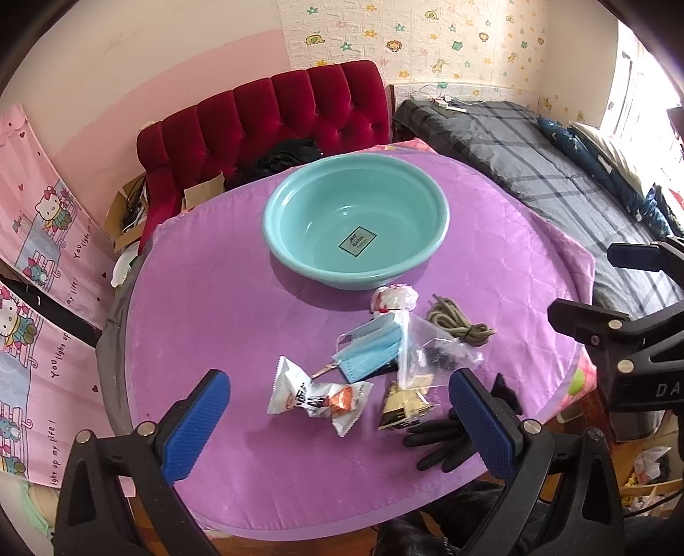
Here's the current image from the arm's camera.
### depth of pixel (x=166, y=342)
The camera is 37.7 cm from pixel (x=166, y=342).

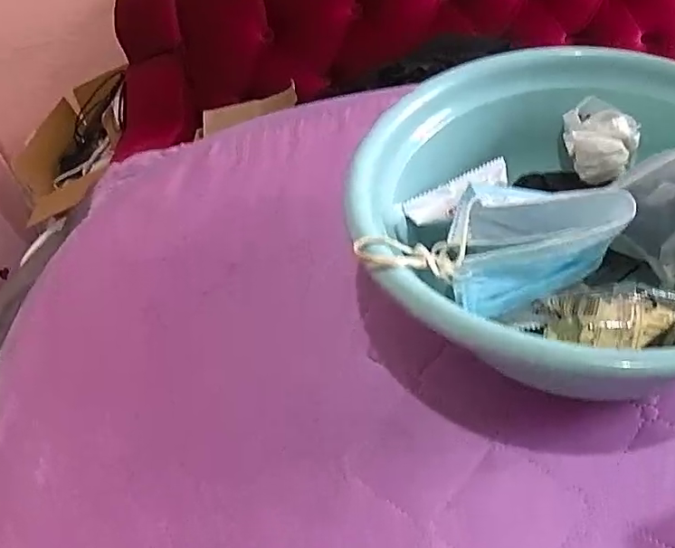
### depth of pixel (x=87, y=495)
The camera is 31.1 cm from pixel (x=87, y=495).

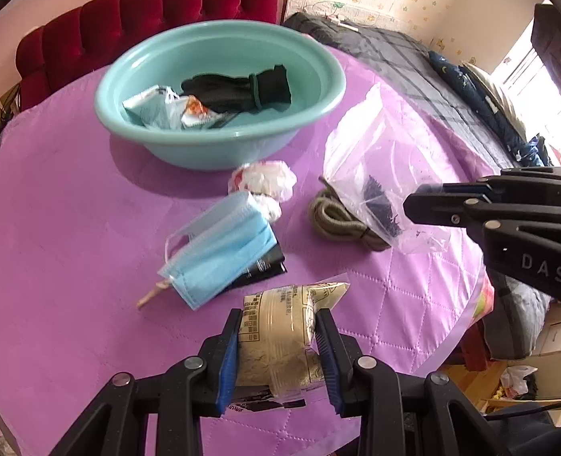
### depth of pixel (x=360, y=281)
The camera is 23.6 cm from pixel (x=360, y=281).

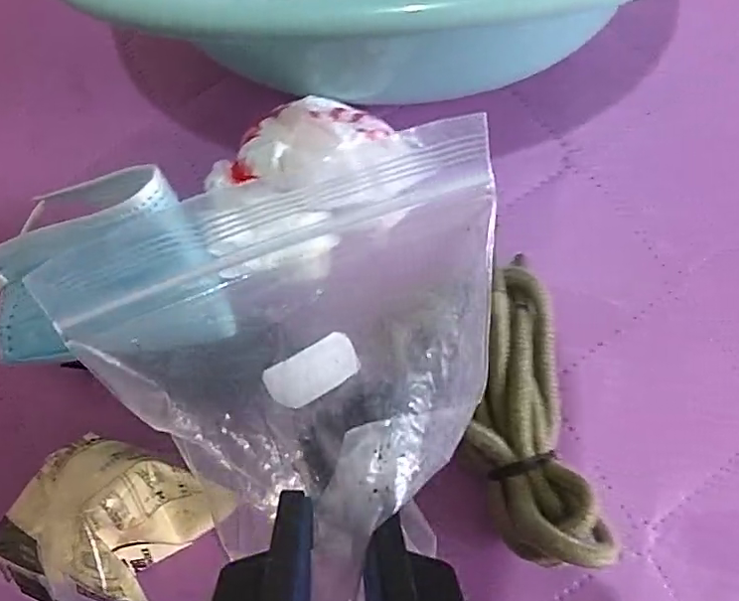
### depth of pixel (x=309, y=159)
The camera is 17.2 cm from pixel (x=309, y=159).

